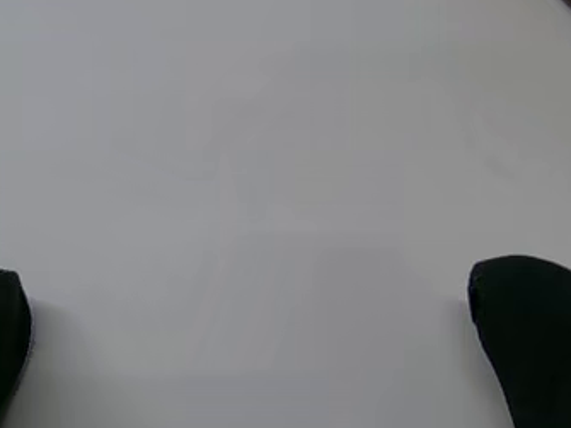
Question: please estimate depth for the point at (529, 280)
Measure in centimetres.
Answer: 9.3

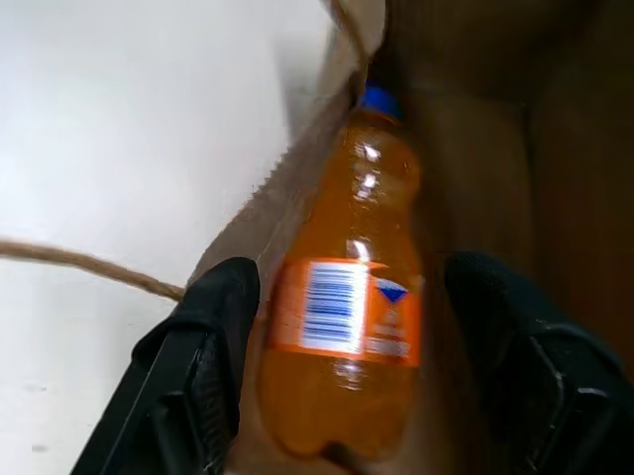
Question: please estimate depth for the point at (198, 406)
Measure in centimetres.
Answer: 6.0

